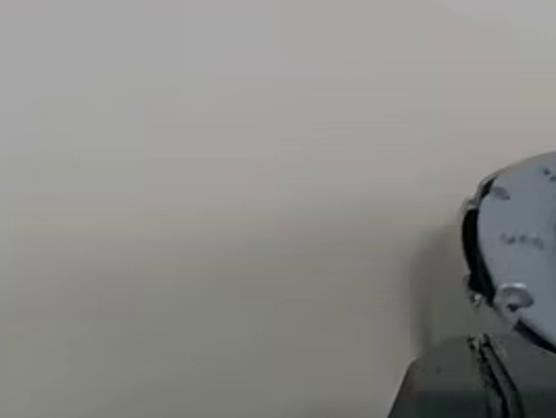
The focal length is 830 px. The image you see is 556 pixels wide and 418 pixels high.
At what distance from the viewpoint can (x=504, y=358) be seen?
0.262ft

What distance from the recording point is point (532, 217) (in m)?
0.165

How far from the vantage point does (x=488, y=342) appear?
0.087 metres

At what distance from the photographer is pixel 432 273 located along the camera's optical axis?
18.9 centimetres

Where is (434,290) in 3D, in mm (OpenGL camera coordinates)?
(36, -19, -185)

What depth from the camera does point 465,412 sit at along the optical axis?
0.070 meters

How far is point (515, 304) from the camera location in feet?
0.474

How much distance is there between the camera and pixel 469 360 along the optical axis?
81 mm

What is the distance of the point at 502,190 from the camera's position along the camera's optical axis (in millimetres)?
171

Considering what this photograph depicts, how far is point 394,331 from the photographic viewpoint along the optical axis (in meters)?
0.172
